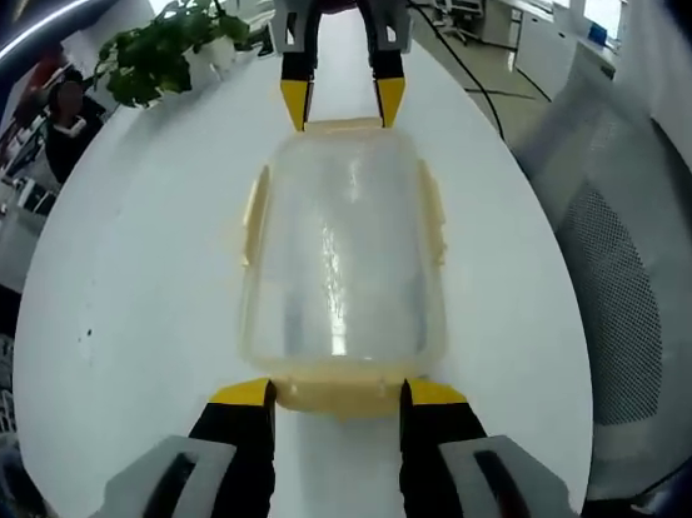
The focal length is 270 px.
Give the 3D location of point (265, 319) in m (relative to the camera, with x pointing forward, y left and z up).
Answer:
(0.190, 0.060, -0.046)

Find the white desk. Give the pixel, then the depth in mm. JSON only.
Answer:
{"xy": [132, 253], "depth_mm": 282}

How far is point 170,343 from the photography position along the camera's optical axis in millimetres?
218

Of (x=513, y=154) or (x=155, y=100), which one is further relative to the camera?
(x=155, y=100)

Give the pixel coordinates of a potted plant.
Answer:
(163, 53)

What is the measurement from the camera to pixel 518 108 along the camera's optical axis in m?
1.470

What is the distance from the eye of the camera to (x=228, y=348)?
211mm

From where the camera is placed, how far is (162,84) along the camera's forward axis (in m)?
0.391

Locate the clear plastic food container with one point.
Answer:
[343, 259]

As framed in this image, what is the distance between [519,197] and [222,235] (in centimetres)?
33.0

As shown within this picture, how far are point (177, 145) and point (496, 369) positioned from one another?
563 mm

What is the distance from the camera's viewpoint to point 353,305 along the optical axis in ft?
0.615

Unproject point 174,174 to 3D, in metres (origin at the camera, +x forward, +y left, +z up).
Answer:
(0.340, 0.271, 0.132)

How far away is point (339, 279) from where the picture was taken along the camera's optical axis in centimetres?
19.5

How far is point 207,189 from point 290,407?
0.299m

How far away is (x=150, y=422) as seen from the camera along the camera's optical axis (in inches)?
7.08

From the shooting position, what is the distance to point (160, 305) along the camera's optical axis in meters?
0.239

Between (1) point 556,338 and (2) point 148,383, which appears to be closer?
(1) point 556,338

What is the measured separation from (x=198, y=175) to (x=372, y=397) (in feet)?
1.178

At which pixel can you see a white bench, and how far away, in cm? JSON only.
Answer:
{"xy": [145, 278], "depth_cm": 25.9}

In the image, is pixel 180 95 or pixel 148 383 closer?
pixel 148 383
